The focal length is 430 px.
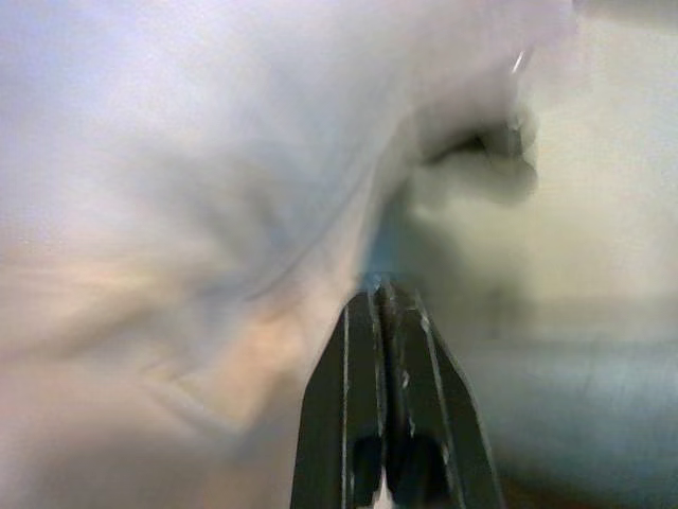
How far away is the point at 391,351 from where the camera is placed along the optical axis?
0.078 m

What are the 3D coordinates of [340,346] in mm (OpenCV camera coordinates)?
(0, 17, 81)

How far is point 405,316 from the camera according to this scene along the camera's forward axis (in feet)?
0.272

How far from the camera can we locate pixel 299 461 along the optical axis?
2.62 inches

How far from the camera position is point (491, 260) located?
0.702 m

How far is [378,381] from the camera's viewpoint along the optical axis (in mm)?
73

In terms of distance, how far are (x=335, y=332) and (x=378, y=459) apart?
0.080 ft

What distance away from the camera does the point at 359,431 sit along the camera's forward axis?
6.7 cm

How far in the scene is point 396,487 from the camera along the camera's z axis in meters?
0.070

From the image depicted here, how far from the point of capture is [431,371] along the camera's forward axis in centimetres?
7.4

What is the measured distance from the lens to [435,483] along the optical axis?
2.58 inches

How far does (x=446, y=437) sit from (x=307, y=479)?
0.022 metres

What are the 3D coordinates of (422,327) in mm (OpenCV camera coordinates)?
(15, 14, 81)

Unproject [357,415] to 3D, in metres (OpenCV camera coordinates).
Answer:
(0.002, 0.026, 0.069)
